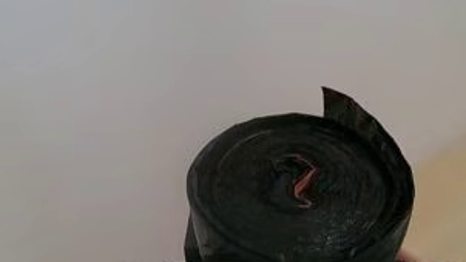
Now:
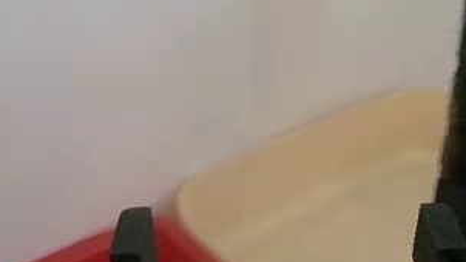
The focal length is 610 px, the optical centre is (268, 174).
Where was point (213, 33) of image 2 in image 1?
[362, 55]
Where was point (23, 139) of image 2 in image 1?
hidden
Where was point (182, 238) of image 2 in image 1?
hidden
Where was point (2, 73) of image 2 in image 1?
[193, 120]
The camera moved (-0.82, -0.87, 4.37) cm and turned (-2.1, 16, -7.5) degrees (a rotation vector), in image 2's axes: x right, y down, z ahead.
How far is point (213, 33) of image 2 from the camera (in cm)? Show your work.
Match in image 1: (362, 55)
Lens distortion: small
With the camera's turn undone = (362, 55) rotated by (2.1, -16, 7.5) degrees = (207, 35)
Shift in x = 207 - 213 = -6 px, too small to triangulate
Depth by eye ≈ 40.9 cm
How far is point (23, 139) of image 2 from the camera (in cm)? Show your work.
Match in image 1: hidden, so can't triangulate
Depth by eye ≈ 33.4 cm
